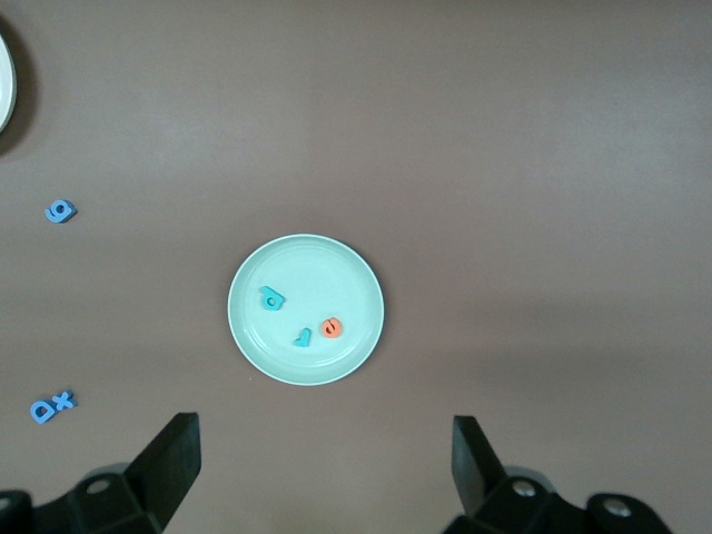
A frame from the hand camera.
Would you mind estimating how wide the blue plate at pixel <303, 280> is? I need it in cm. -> 20 cm.
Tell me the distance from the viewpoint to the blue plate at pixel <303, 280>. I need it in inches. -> 22 in.
